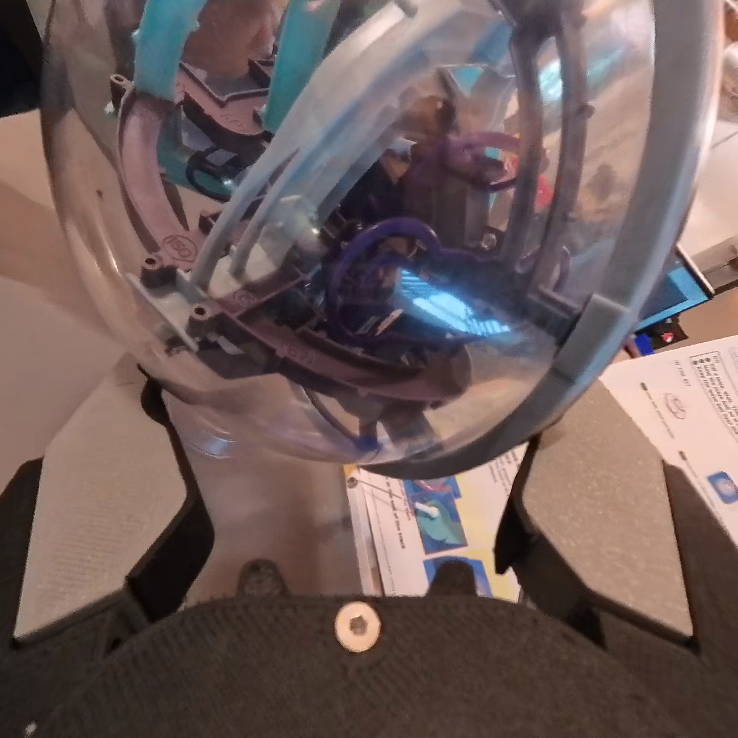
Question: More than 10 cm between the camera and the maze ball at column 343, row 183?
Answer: no

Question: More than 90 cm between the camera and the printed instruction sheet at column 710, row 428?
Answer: no

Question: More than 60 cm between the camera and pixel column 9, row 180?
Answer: no

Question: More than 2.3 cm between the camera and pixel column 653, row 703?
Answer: yes

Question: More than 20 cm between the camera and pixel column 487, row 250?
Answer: no

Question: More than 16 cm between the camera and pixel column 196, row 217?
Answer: no

